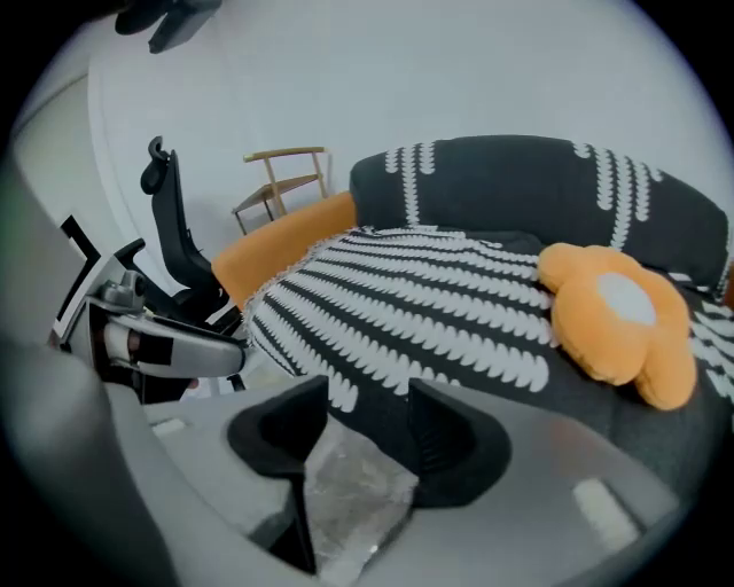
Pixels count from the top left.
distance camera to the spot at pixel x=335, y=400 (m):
0.21
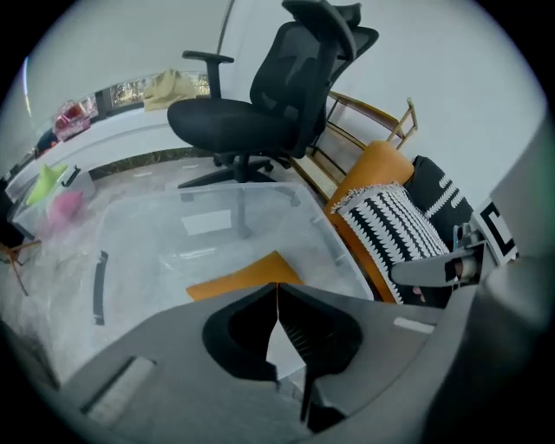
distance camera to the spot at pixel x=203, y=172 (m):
0.76
